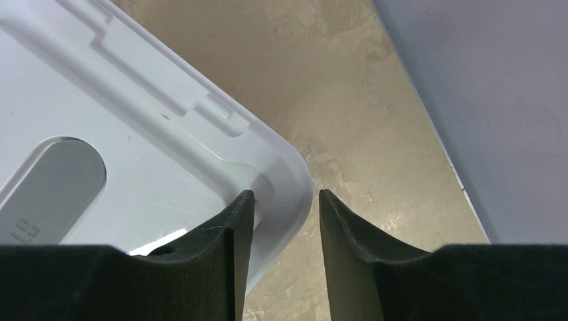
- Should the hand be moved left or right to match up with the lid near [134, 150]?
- The lid near [134, 150]? left.
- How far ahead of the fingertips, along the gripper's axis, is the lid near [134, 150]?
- Close to 0.5in.
